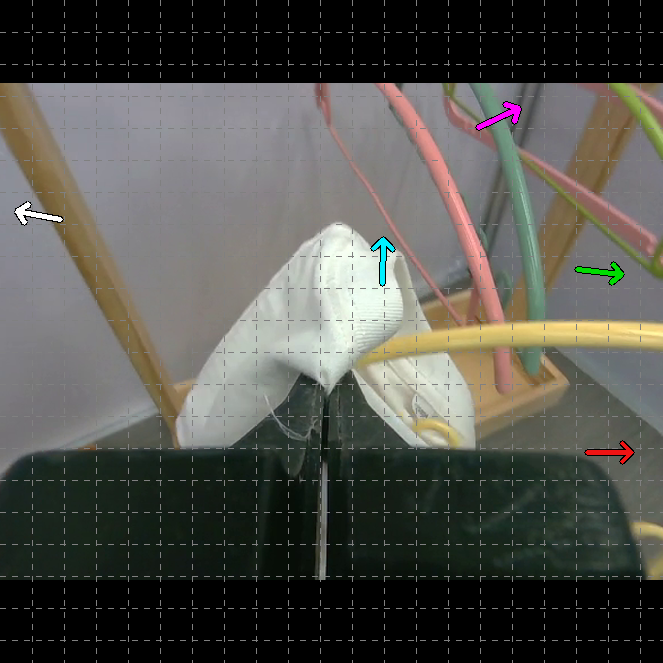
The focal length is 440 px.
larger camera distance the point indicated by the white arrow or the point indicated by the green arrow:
the point indicated by the green arrow
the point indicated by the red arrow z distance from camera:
25.3 inches
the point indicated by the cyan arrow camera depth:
29.8 inches
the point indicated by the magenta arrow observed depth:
27.6 inches
